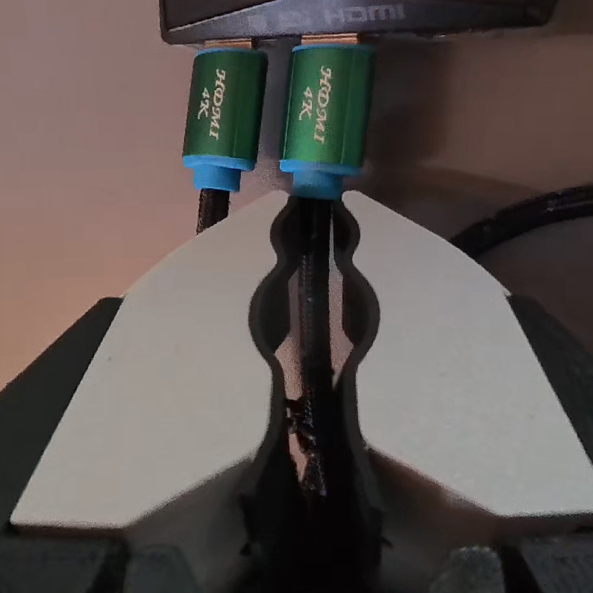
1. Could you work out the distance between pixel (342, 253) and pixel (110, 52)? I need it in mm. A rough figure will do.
Approx. 105 mm
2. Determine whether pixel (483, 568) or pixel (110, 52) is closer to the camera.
Pixel (483, 568)
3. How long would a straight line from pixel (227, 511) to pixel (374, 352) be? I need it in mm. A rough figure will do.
Approx. 28 mm
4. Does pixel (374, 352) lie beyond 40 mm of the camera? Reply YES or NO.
YES
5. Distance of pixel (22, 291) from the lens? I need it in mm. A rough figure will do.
Approx. 194 mm
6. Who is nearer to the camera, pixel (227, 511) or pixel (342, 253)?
Pixel (227, 511)
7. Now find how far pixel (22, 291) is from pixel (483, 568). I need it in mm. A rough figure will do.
Approx. 172 mm
